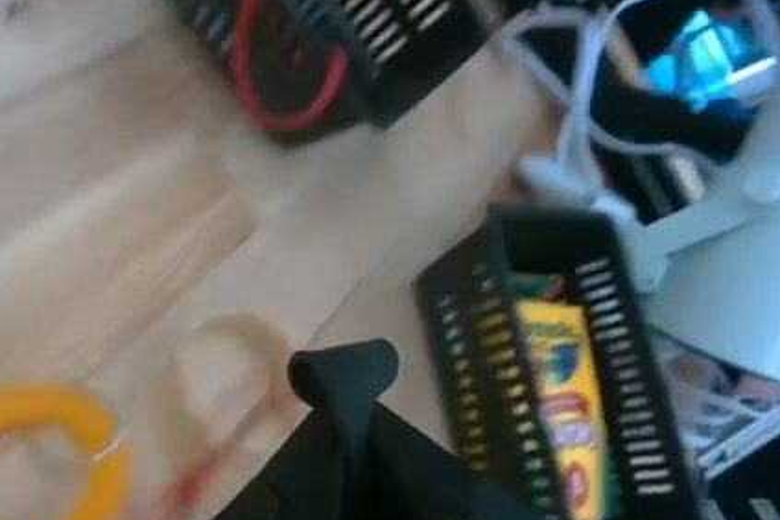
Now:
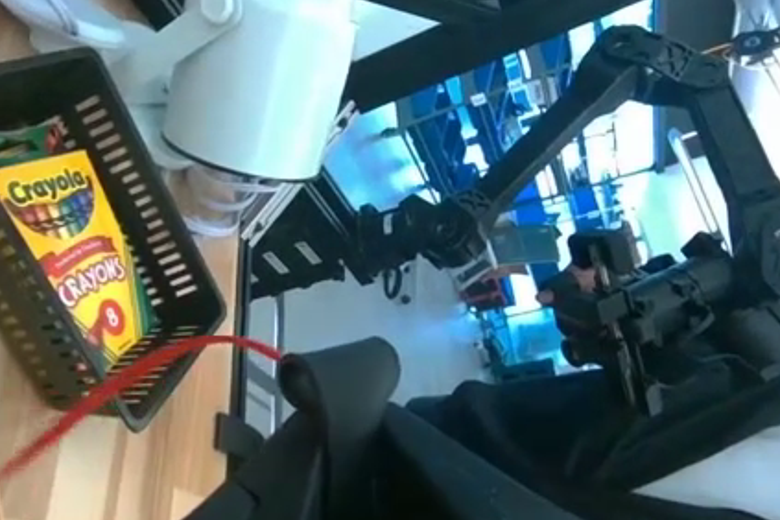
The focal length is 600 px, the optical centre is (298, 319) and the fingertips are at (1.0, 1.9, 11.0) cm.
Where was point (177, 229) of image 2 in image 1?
[665, 413]
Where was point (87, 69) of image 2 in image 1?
[602, 232]
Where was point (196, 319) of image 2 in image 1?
out of view
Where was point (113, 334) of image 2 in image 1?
[575, 502]
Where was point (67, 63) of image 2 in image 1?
[585, 223]
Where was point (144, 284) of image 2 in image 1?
[610, 465]
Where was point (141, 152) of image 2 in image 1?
[640, 321]
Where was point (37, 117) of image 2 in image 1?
[543, 268]
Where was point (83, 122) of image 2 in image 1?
[581, 284]
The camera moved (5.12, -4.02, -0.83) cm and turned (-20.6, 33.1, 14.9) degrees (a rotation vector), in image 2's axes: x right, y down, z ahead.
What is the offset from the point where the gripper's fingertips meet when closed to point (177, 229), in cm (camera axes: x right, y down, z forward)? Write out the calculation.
In image 1: (665, 413)
Lens distortion: small
Without the rotation = (665, 413) rotated by (20.6, -33.1, -14.9) degrees = (268, 150)
Shift in x = 268 - 177 = 91 px
Pixels from centre = 268 - 298 = -30 px
Depth = (focal length × move right - pixels from centre × move ahead) / shift = (600 × 5.12 - (-30) × (-0.83)) / 91 = (3072 - 24.9) / 91 = 3047.1 / 91 = 33.5 cm
Right of the camera = (x - centre x) × depth / focal length = (177 - 298) × 33.5 / 600 = -6.8 cm
Down from the camera = (y - centre y) × depth / focal length = (229 - 319) × 33.5 / 600 = -5.0 cm
From the fingertips = (right, down, depth) - fingertips = (-6.8, -5.0, 33.5) - (1.0, 1.9, 11.0) = (-7.8, -6.9, 22.5) cm
Between the fingers? no
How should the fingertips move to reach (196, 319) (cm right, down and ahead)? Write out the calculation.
In image 1: out of view, so can't triangulate
Depth by eye ≈ 34.0 cm
Right of the camera = (x - centre x) × depth / focal length = (196 - 298) × 34.0 / 600 = -5.8 cm
Down from the camera = (y - centre y) × depth / focal length = (319 - 319) × 34.0 / 600 = 0.0 cm
From the fingertips = (right, down, depth) - fingertips = (-5.8, 0.0, 34.0) - (1.0, 1.9, 11.0) = (-6.8, -1.9, 23.0) cm
Between the fingers? no
